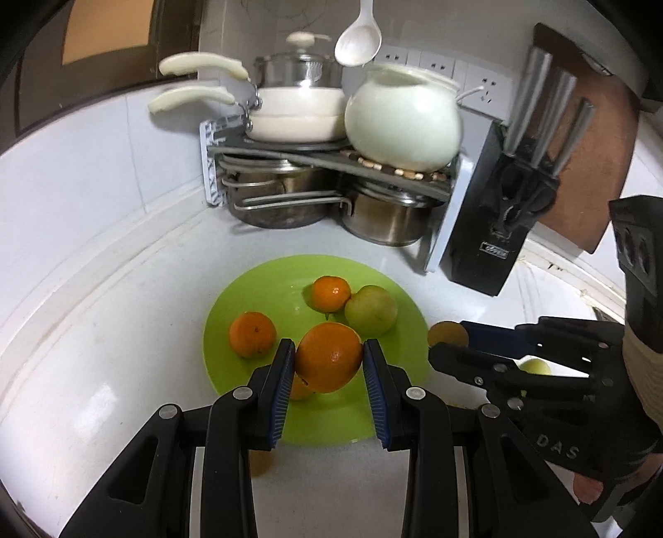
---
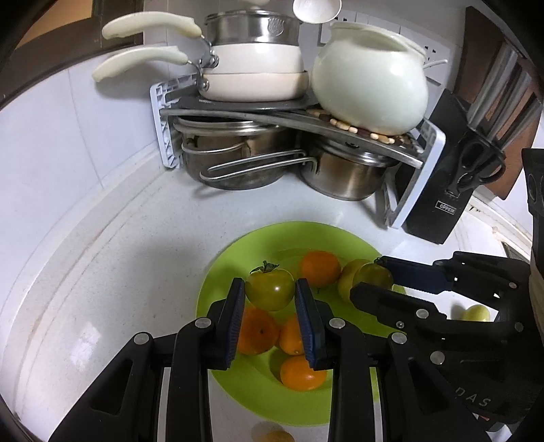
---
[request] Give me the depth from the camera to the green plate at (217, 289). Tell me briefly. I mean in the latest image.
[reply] About 0.193 metres from the camera.
